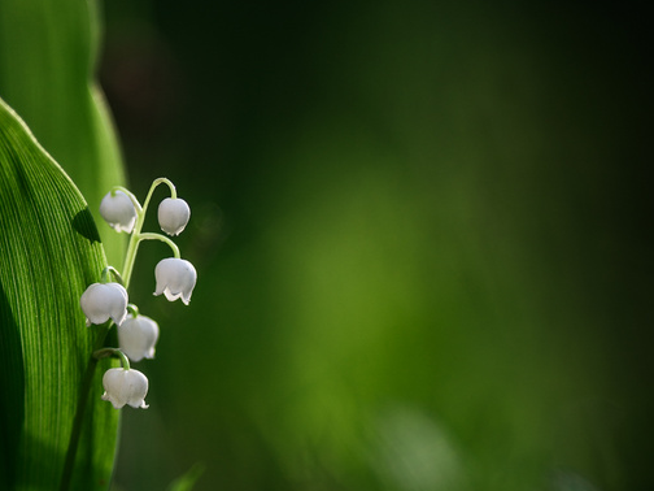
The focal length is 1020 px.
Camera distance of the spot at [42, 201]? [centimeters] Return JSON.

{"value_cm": 25.4}

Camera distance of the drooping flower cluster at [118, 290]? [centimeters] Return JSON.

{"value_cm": 24.8}

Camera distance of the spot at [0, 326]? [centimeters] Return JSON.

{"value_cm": 26.3}

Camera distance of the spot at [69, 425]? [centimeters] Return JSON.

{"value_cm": 27.4}

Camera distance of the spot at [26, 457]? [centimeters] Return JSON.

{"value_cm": 27.6}

